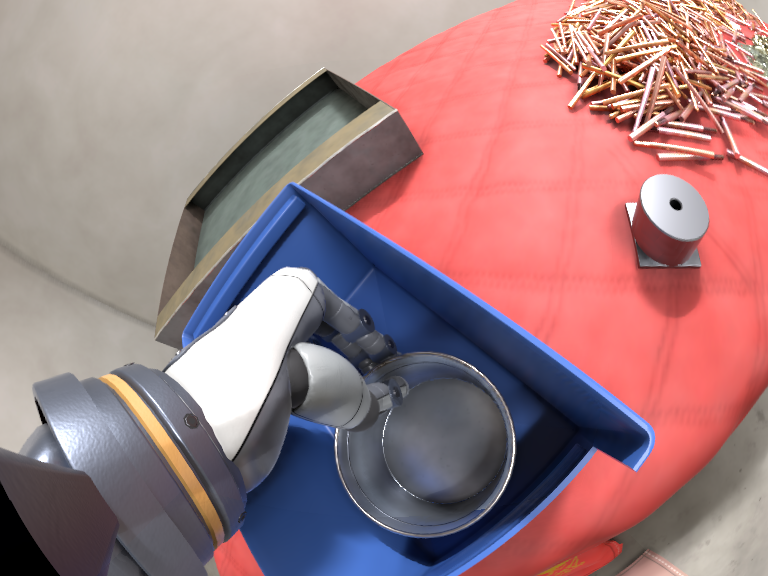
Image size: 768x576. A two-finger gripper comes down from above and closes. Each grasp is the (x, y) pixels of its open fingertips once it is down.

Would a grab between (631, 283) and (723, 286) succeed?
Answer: No

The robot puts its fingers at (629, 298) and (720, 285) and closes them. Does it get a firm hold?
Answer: No

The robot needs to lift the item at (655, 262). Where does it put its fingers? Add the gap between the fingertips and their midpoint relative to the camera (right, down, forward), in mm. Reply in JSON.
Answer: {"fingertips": [[623, 246], [710, 241]], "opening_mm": 85, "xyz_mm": [213, -33, 141]}

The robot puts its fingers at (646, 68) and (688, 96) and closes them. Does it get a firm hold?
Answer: Yes

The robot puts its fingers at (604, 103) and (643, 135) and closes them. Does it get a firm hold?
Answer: No

